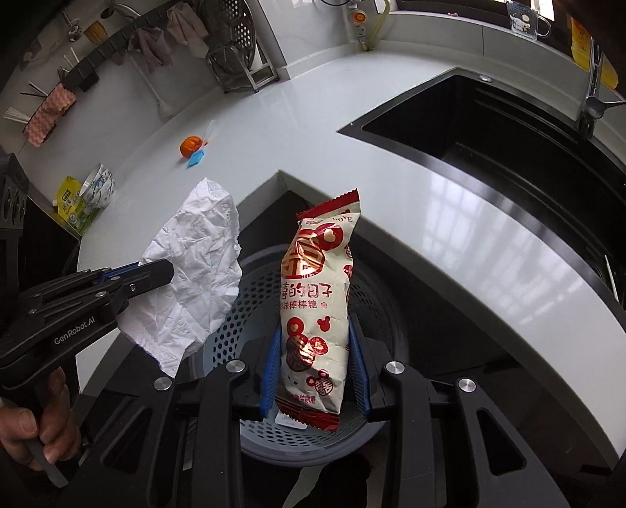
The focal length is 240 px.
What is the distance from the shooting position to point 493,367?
0.22 metres

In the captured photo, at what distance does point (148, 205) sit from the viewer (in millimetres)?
358

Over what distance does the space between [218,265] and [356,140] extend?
0.22m

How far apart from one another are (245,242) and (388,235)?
0.639 feet

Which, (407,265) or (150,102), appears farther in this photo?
(150,102)

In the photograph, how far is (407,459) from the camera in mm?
40

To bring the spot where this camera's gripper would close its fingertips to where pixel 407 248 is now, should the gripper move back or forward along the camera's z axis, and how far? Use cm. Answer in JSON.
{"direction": "forward", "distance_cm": 5.7}

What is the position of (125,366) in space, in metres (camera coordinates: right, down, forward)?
(-0.299, 0.160, 0.268)

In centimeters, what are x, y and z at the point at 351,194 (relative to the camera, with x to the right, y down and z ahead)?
(2.1, -4.2, 13.3)

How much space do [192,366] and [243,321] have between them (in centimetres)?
11.7

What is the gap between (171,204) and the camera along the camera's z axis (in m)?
0.32

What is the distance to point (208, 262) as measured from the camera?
17.9cm

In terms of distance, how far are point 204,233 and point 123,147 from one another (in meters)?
0.68

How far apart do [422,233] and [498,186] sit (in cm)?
41.3

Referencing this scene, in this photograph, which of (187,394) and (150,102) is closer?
(187,394)

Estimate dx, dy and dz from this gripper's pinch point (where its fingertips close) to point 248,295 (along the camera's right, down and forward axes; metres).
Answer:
(-0.098, 0.007, 0.215)

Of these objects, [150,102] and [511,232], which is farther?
[150,102]

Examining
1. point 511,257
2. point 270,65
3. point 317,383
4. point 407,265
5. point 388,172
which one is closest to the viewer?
point 317,383

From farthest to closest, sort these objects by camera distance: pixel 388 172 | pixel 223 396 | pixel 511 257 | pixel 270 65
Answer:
pixel 270 65 > pixel 388 172 > pixel 511 257 > pixel 223 396

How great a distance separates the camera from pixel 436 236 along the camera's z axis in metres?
0.18

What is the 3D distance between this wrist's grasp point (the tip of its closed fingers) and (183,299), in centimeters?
10.6

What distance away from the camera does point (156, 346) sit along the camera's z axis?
141mm

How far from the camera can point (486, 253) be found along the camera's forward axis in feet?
0.52

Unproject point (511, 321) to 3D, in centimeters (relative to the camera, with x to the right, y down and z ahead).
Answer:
(14.4, 4.1, 12.8)

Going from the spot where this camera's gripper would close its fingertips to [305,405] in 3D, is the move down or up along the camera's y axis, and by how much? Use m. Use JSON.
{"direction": "down", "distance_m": 0.026}

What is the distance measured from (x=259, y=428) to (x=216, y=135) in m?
0.52

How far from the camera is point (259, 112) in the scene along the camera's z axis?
1.316 feet
